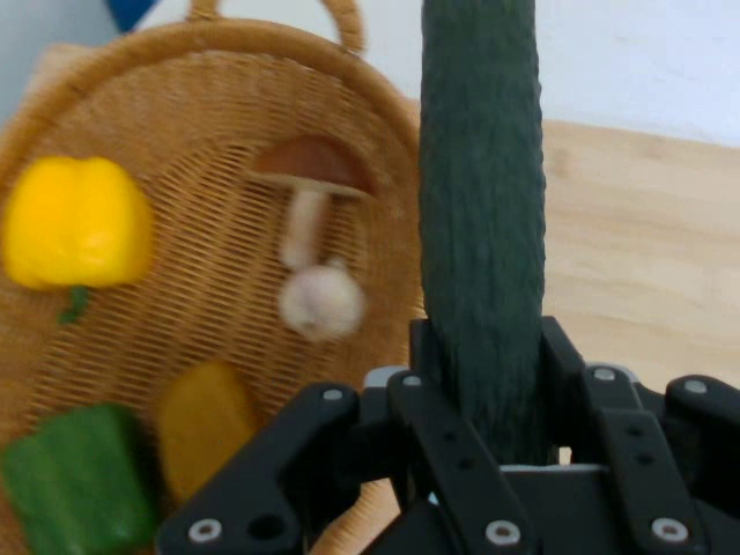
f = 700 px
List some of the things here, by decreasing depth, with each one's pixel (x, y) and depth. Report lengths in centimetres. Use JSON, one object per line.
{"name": "wicker basket", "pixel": [187, 108], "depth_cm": 47.1}
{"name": "brown mushroom", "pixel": [318, 168], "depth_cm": 40.4}
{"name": "garlic bulb", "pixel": [320, 303], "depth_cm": 39.7}
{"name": "yellow bell pepper", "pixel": [68, 221], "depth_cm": 38.5}
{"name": "green bell pepper", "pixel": [80, 485], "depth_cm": 34.8}

